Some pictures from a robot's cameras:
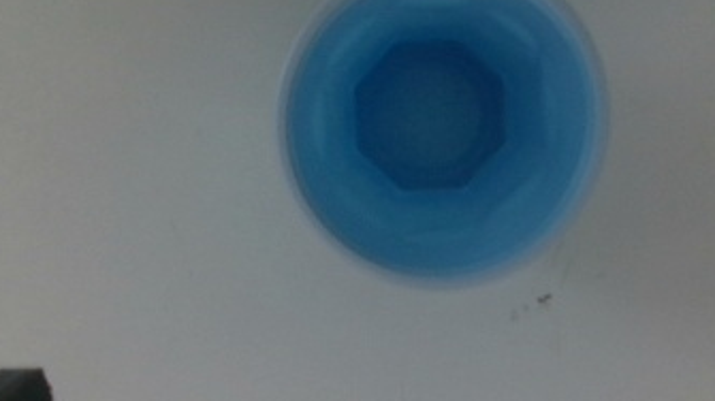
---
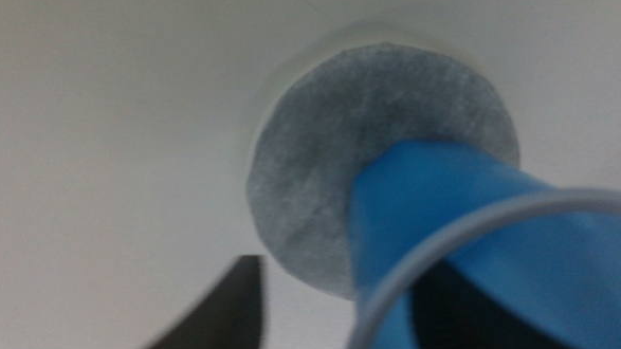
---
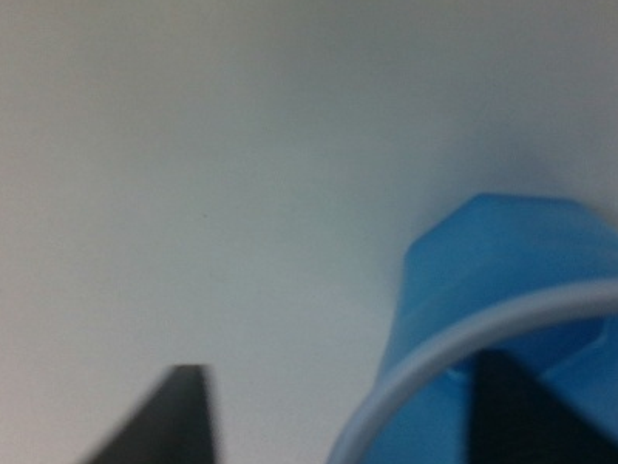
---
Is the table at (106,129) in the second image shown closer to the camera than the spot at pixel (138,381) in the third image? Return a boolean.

True

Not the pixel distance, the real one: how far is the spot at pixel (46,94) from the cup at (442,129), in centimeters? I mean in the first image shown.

11.4

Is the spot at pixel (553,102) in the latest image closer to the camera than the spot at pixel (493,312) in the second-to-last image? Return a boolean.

False

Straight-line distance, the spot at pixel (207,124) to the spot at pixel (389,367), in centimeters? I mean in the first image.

8.8

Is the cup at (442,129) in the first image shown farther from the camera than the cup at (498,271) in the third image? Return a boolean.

True

